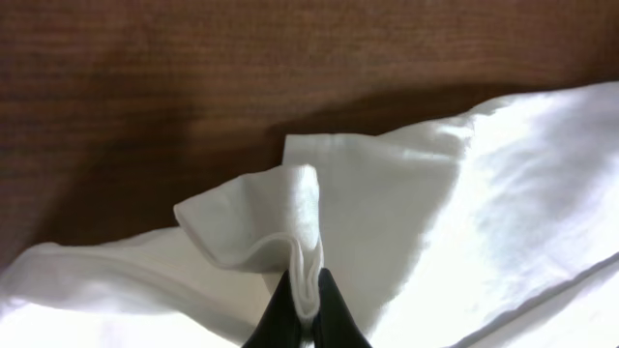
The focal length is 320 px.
**Question:** please estimate depth for the spot at (342, 220)
In m, please. Use a full sentence.
**Answer:** In camera coordinates, the spot at (342, 220) has a depth of 0.155 m.

**Question:** please estimate depth for the spot at (27, 216)
In m, please. Use a full sentence.
**Answer:** In camera coordinates, the spot at (27, 216) has a depth of 0.112 m.

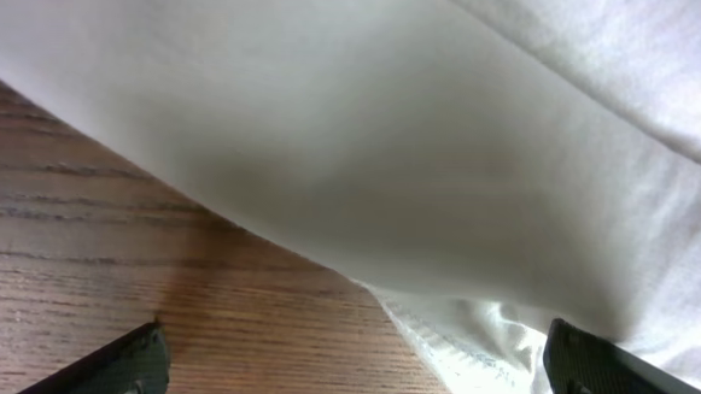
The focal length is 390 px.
**Question:** please estimate depth for the spot at (694, 358)
In m, please. Use a full sentence.
**Answer:** In camera coordinates, the spot at (694, 358) has a depth of 0.109 m.

**Question:** please estimate depth for the spot at (150, 393)
In m, please. Use a full sentence.
**Answer:** In camera coordinates, the spot at (150, 393) has a depth of 0.088 m.

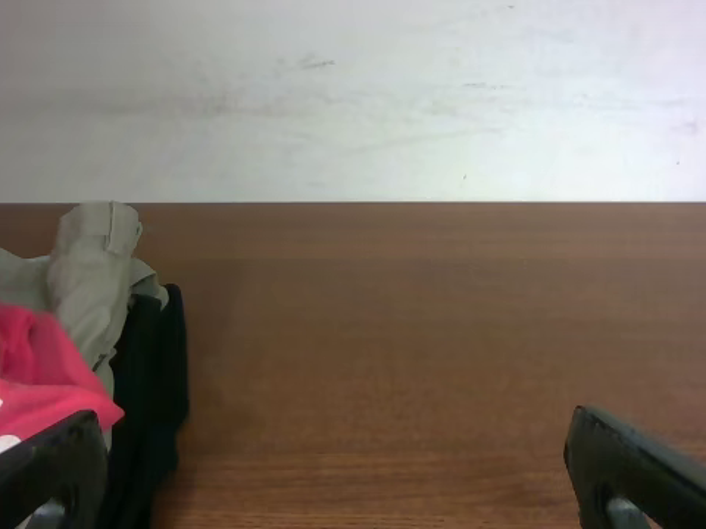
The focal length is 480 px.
**Question:** please estimate depth for the spot at (452, 22)
In m, please. Use a full sentence.
**Answer:** In camera coordinates, the spot at (452, 22) has a depth of 0.519 m.

**Question:** please estimate depth for the spot at (138, 271)
In m, please. Use a full sentence.
**Answer:** In camera coordinates, the spot at (138, 271) has a depth of 0.358 m.

